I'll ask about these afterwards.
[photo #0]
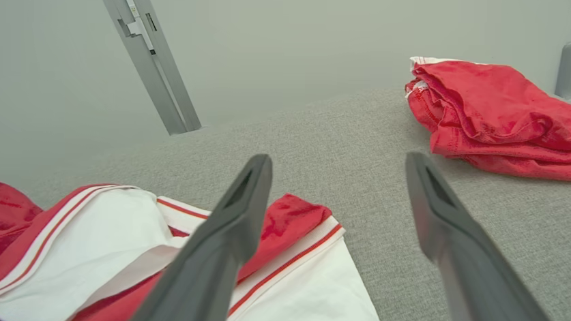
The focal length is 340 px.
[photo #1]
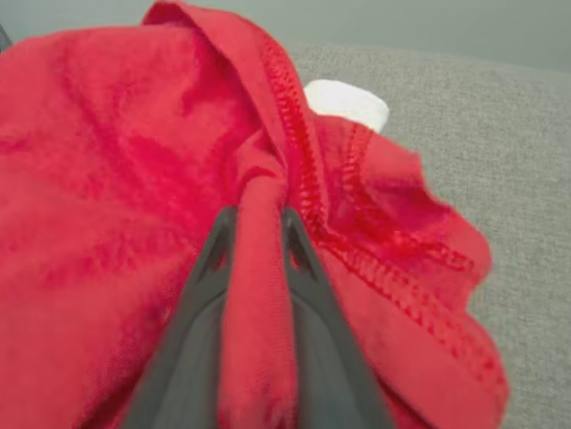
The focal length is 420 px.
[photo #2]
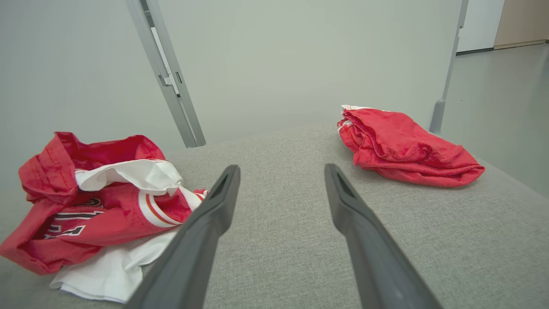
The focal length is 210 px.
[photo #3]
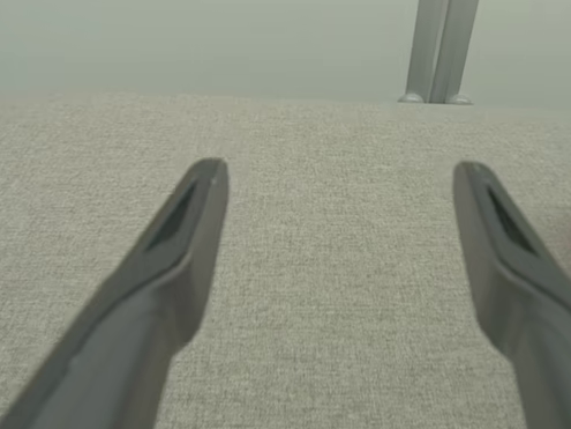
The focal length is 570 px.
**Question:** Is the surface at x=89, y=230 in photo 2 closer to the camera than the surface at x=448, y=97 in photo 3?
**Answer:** Yes.

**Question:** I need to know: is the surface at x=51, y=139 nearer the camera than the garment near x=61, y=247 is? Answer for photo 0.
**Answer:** No.

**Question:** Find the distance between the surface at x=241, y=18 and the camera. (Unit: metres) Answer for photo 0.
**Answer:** About 0.682m.

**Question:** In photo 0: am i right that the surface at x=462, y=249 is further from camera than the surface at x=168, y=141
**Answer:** No.

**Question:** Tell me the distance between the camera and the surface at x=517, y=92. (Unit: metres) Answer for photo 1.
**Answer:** About 0.205m.

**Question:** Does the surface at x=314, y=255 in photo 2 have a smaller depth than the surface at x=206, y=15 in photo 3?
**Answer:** Yes.

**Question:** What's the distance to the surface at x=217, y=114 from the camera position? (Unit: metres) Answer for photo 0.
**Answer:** About 0.792m.

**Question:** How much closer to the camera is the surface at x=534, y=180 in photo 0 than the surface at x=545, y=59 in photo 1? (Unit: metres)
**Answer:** 0.236m.

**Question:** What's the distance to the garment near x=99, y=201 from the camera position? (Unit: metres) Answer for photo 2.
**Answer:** About 0.256m.

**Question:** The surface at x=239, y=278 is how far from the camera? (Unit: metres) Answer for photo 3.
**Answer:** About 0.274m.

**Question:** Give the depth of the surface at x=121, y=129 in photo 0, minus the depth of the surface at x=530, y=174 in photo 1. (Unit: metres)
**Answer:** 0.621m.

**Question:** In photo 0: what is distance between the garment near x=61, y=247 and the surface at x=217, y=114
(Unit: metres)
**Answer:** About 0.554m.

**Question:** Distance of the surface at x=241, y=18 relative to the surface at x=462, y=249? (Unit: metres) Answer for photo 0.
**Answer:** About 0.695m.

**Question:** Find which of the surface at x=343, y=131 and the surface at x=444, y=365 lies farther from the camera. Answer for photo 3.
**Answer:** The surface at x=343, y=131.

